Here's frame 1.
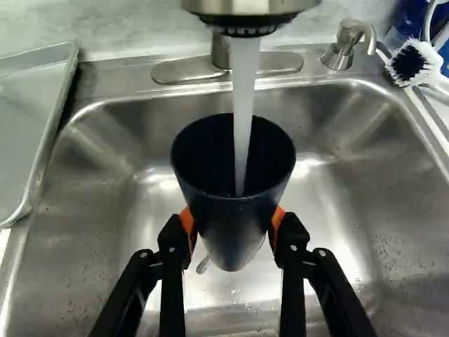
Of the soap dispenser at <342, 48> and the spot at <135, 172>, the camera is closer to the soap dispenser at <342, 48>.
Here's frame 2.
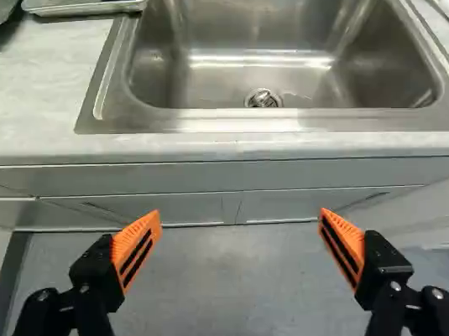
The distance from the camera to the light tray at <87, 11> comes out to 38 centimeters.
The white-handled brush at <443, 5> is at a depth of 39 centimeters.
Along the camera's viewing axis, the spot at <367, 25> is 49 centimeters out.
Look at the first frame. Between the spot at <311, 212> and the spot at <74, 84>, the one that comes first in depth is the spot at <74, 84>.
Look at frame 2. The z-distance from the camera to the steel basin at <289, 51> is 62 centimeters.
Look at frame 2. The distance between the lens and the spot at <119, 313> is 93 centimeters.
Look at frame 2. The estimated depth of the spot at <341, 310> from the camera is 92 centimeters.
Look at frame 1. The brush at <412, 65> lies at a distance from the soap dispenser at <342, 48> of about 11 centimeters.
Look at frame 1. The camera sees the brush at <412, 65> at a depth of 25 centimeters.
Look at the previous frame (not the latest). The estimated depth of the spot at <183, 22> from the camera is 29 centimeters.
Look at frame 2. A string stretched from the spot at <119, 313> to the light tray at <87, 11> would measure 112 centimeters.
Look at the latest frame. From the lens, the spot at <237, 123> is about 29 centimeters away.
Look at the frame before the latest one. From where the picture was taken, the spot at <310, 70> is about 29 centimeters away.
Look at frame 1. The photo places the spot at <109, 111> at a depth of 28 centimeters.
